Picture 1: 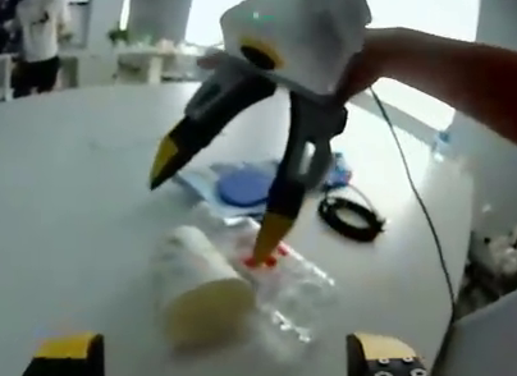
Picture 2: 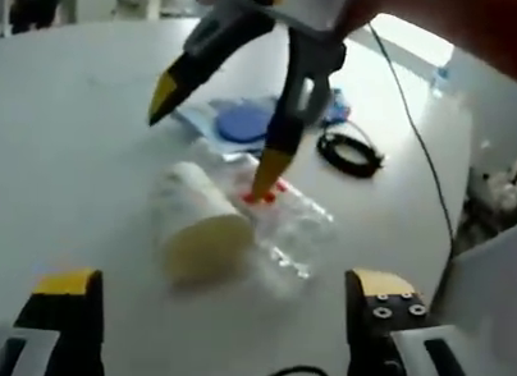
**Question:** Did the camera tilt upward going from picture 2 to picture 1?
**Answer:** yes

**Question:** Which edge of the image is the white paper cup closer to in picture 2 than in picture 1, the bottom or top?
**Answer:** top

